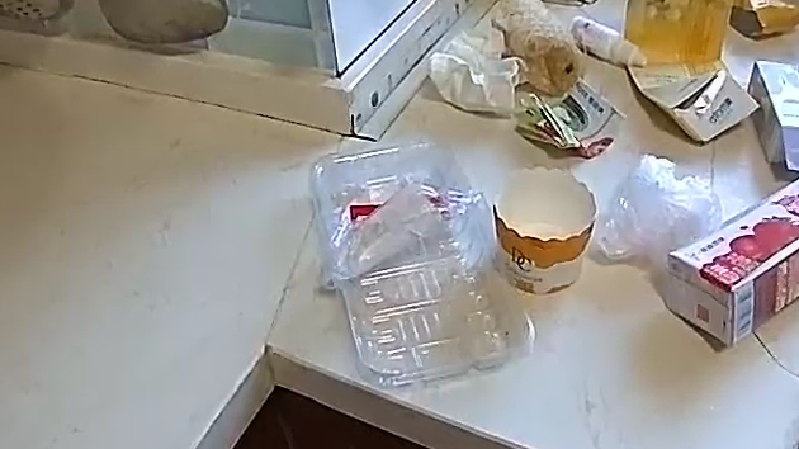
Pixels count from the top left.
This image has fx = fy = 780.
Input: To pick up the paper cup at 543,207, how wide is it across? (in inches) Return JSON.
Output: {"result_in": 2.1}
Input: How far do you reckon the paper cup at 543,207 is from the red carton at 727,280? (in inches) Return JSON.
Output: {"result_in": 4.3}
